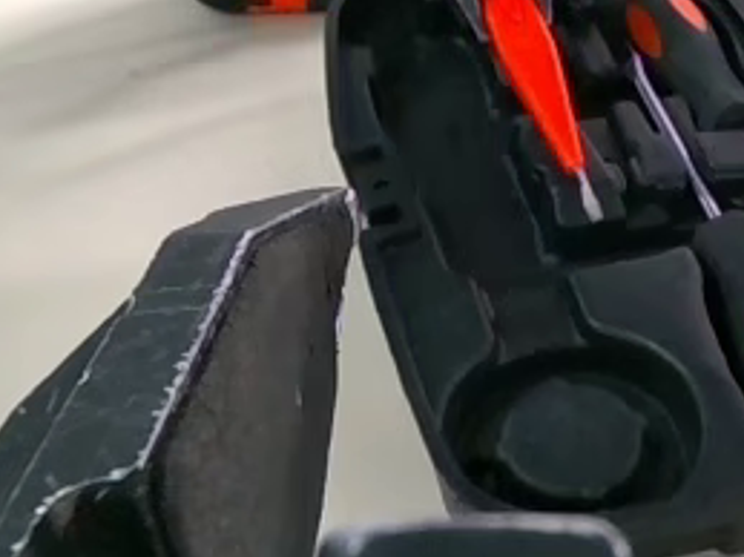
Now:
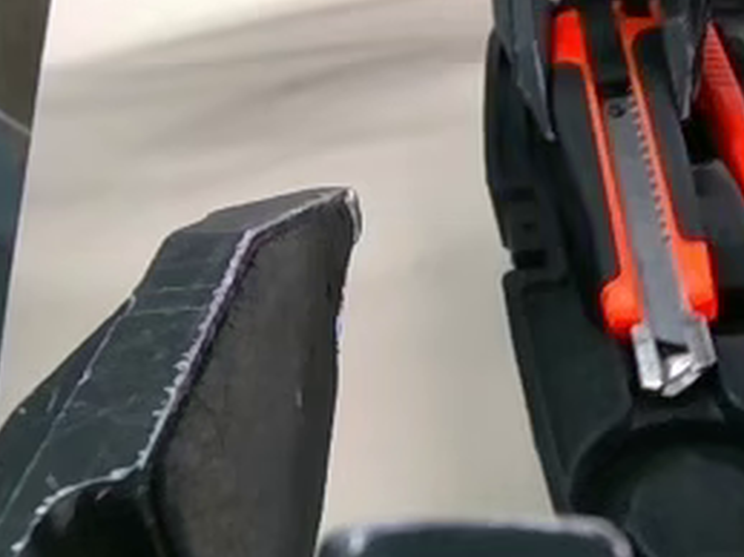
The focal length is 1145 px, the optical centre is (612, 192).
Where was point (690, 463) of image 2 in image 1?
[557, 388]
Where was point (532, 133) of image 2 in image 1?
[377, 96]
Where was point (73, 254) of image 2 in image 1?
out of view
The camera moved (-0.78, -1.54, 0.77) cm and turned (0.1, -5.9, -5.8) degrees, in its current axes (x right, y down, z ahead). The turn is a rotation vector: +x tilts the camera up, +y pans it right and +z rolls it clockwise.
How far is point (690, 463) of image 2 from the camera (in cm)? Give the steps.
Same point in image 1: (557, 388)
Lens distortion: small
Without the rotation = (557, 388) rotated by (-0.1, 5.9, 5.8) degrees = (655, 389)
Disparity in y = 389 - 463 = -74 px
Pixels from centre = 389 - 192 = 197 px
Depth = (focal length × move down - pixels from centre × move ahead) / disparity = (1145 × (-1.54) - 197 × 0.77) / (-74) = (-1763.3 - 151.69) / (-74) = -1914.99 / (-74) = 25.9 cm
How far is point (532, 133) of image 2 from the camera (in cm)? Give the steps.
Same point in image 1: (377, 96)
Lens distortion: small
Without the rotation = (377, 96) rotated by (-0.1, 5.9, 5.8) degrees = (508, 82)
Disparity in y = 82 - 133 = -51 px
Pixels from centre = 82 - 192 = -110 px
Depth = (focal length × move down - pixels from centre × move ahead) / disparity = (1145 × (-1.54) - (-110) × 0.77) / (-51) = (-1763.3 - (-84.7)) / (-51) = -1678.6 / (-51) = 32.9 cm
